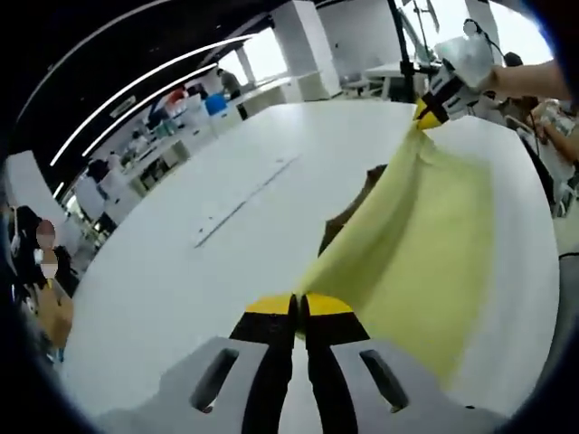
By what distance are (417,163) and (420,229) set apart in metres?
0.128

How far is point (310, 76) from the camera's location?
295.1 cm

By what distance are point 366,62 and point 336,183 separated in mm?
3361

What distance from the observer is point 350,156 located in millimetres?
362

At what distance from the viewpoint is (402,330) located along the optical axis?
12.7 centimetres

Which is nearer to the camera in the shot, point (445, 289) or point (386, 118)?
point (445, 289)

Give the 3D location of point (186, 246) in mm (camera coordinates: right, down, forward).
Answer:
(-215, 66, 327)

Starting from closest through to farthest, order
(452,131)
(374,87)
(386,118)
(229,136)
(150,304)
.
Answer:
(150,304) → (452,131) → (386,118) → (229,136) → (374,87)

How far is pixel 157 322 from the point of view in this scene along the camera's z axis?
214 mm

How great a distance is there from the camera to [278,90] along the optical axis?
2.456 meters

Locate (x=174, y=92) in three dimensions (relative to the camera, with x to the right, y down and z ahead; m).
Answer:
(-3.667, -3.581, 3.999)

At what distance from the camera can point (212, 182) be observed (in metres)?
0.492

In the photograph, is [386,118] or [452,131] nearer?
[452,131]

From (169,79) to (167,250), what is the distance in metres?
6.364

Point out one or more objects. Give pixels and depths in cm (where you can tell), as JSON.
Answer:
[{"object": "white table", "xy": [181, 271], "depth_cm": 28.2}, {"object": "yellow garment", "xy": [416, 244], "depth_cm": 18.1}, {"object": "brown template", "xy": [349, 212]}]

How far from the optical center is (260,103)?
9.233 feet

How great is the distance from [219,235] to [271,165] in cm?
20.5

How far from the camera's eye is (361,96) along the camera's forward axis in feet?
9.025
